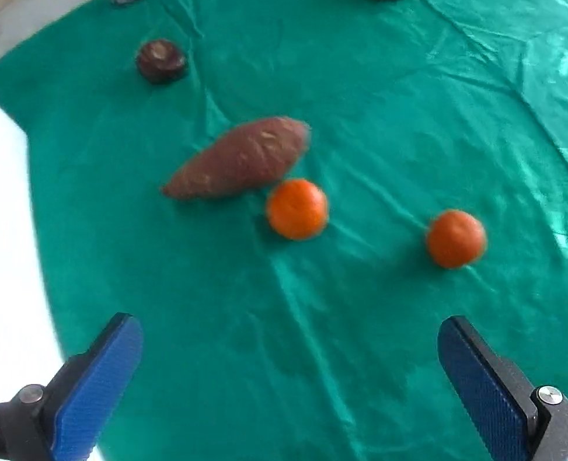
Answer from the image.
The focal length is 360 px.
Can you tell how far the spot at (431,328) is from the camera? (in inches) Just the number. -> 7.7
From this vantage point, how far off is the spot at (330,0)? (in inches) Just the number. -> 11.8
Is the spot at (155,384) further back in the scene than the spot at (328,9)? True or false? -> False.
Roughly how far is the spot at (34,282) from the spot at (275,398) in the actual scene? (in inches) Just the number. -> 7.2
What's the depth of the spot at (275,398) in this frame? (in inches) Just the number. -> 7.5
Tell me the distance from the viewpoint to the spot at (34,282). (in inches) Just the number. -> 8.4
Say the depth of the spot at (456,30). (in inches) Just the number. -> 10.8
